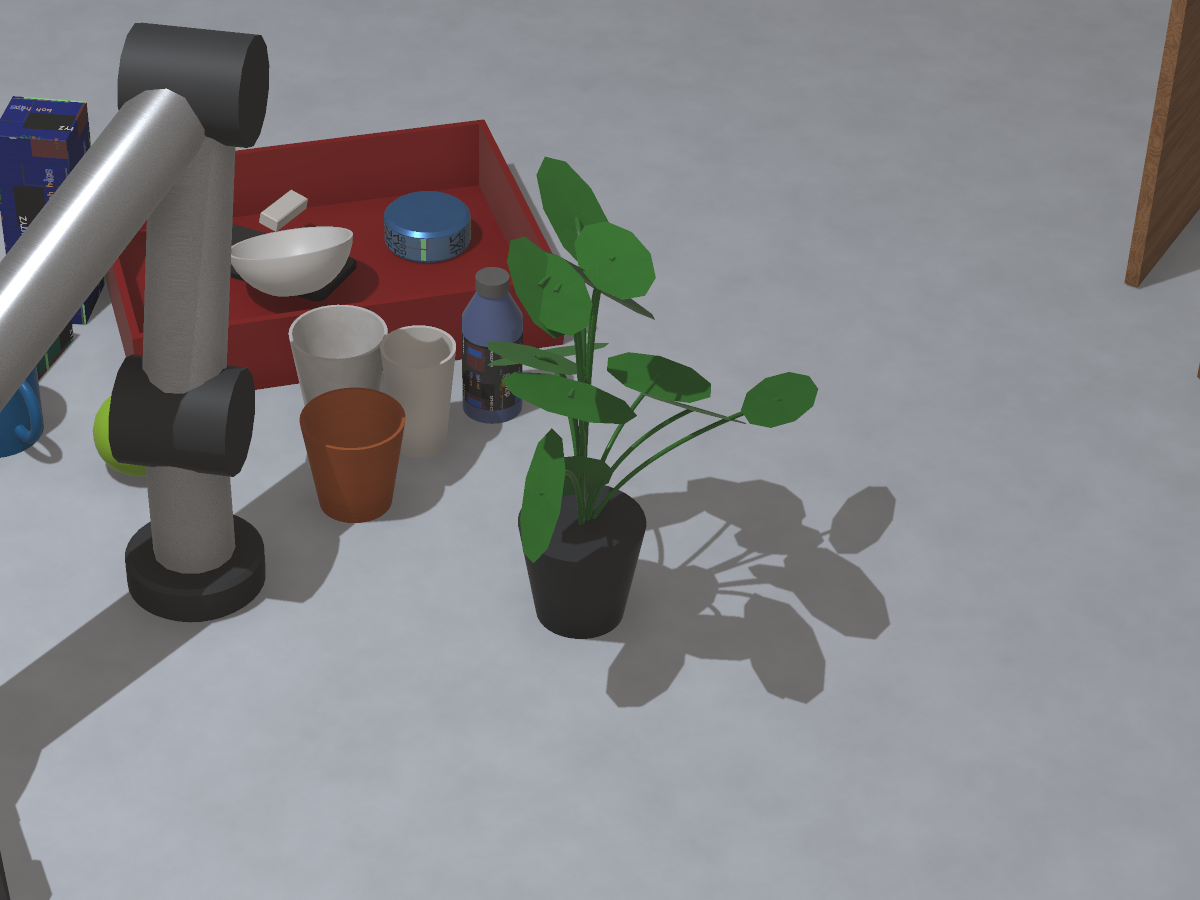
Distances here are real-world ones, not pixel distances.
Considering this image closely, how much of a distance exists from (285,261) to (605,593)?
529mm

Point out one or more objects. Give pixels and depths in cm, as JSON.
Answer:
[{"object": "cup", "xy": [337, 349], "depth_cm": 243.2}]

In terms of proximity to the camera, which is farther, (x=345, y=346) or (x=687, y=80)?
(x=687, y=80)

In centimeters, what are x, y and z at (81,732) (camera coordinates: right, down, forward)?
(-40.4, 22.0, 209.9)

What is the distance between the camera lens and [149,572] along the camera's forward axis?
2.20m

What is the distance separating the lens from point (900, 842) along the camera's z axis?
202.5 cm

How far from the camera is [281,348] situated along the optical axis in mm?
2448

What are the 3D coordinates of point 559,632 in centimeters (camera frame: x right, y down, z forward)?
(-3.3, 14.9, 220.1)

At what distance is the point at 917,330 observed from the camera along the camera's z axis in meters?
2.57

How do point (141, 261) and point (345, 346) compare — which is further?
point (141, 261)

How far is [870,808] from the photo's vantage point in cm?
205.3

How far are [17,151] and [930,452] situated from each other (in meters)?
0.87

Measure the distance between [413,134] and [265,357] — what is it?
14.19 inches

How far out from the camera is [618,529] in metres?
2.17

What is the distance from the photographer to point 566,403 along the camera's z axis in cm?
201.4

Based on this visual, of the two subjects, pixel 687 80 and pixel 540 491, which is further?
pixel 687 80

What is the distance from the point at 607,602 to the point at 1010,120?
0.96 meters

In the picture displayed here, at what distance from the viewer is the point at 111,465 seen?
2334mm
